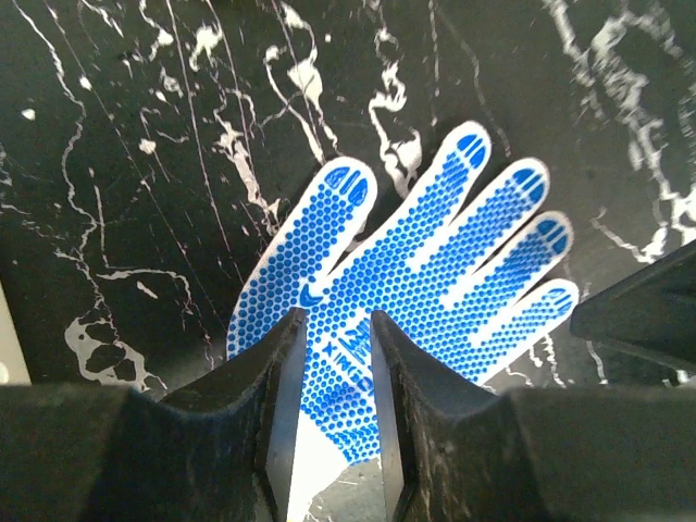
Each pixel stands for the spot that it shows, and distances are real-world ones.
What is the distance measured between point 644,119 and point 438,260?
0.153m

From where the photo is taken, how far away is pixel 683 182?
0.826 ft

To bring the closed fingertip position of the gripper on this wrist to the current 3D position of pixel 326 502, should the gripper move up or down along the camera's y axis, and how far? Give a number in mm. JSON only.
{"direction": "down", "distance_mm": 103}

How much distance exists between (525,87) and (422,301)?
129 millimetres

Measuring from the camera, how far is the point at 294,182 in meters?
0.205

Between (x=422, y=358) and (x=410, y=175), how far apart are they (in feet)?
0.451

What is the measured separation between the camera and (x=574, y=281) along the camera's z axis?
0.240 m

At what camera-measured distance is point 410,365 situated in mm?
92

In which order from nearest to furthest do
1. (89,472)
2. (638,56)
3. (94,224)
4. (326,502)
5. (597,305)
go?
(89,472) → (597,305) → (94,224) → (326,502) → (638,56)

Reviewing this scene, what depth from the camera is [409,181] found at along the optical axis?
8.52 inches

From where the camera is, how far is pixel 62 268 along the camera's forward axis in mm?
186

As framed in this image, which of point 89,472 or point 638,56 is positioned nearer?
point 89,472

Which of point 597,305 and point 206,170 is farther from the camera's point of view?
point 206,170

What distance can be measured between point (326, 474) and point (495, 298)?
123 mm

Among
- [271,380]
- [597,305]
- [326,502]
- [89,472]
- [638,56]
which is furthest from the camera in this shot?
[638,56]

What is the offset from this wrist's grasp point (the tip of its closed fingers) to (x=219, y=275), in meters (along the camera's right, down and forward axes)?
(-0.056, -0.014, 0.050)

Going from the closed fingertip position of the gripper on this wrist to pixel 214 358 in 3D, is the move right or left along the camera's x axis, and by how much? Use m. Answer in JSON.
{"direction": "left", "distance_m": 0.058}

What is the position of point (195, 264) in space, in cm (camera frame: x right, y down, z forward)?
(-6.7, 0.0, 19.7)

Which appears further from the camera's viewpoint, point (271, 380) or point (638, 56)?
point (638, 56)

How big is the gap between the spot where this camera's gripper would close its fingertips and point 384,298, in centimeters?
6.6

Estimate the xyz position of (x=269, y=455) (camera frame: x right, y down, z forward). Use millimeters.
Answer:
(-12, 33, 73)

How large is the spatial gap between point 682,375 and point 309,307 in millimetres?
237

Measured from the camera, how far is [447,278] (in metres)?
0.218

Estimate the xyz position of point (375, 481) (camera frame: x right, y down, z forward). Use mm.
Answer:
(19, 113, 221)

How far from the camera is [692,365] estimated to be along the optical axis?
0.469 feet

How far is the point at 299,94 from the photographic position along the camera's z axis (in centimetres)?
20.3

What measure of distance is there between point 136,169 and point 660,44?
0.294m
